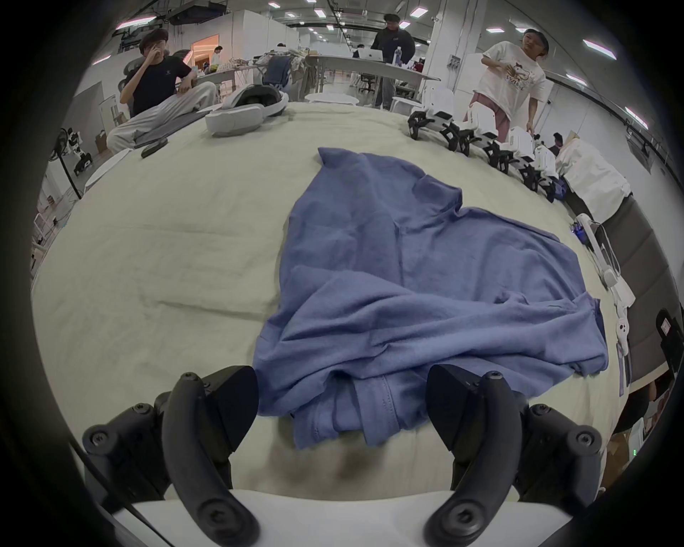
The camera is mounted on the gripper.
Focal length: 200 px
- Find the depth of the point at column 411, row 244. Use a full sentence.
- The point at column 411, row 244 lies at roughly 192mm from the camera.
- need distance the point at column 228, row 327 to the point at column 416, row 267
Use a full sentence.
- Going straight from the point at column 228, row 327 to the point at column 416, row 267 covers 166mm.
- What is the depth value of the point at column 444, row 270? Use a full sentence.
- From the lens, the point at column 444, row 270 is about 180mm away.
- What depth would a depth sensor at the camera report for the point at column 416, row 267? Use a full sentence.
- As far as I can tell, the point at column 416, row 267 is 178mm from the camera.
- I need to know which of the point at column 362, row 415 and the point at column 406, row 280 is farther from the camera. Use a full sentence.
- In terms of distance to the camera, between the point at column 362, row 415 and the point at column 406, row 280 the larger belongs to the point at column 406, row 280.
